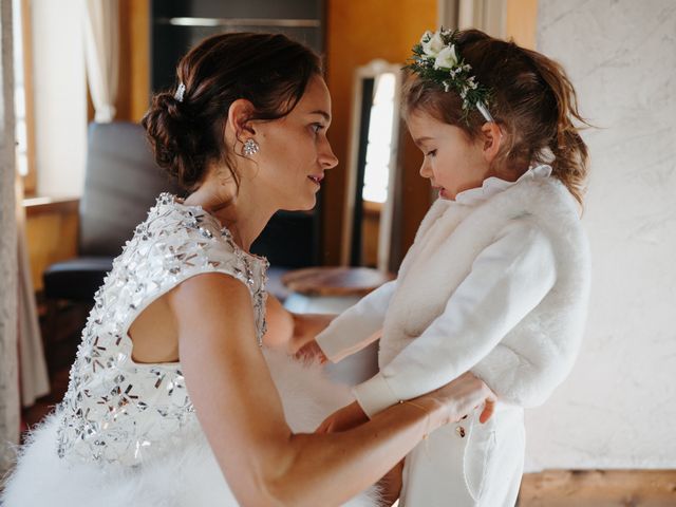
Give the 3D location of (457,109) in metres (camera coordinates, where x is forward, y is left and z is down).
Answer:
(1.41, -0.24, -0.29)

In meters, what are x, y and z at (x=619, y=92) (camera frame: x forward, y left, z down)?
(1.82, -0.73, -0.42)

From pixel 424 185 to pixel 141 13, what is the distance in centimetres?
264

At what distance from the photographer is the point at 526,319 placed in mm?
1335

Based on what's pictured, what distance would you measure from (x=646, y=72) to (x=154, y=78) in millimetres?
4012

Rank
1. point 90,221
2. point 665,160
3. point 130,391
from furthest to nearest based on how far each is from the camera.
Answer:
point 90,221, point 665,160, point 130,391

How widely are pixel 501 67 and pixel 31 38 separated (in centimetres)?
438

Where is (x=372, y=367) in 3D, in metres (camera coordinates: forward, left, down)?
(2.87, -0.14, 0.46)

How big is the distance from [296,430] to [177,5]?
15.2 ft

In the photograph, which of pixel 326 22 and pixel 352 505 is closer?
pixel 352 505

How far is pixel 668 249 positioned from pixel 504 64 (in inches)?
32.2

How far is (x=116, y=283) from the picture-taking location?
1.21 metres

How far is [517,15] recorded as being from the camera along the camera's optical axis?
6.35ft

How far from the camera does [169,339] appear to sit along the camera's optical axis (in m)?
1.15

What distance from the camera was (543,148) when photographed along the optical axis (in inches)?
57.8

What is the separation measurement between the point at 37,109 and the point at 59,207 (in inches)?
32.4

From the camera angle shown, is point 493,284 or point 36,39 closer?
point 493,284

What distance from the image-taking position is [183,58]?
1368 millimetres

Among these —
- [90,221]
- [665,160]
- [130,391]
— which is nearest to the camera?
[130,391]

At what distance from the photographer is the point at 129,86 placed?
220 inches

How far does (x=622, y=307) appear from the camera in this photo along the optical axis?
1.90m

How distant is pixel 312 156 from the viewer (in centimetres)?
133
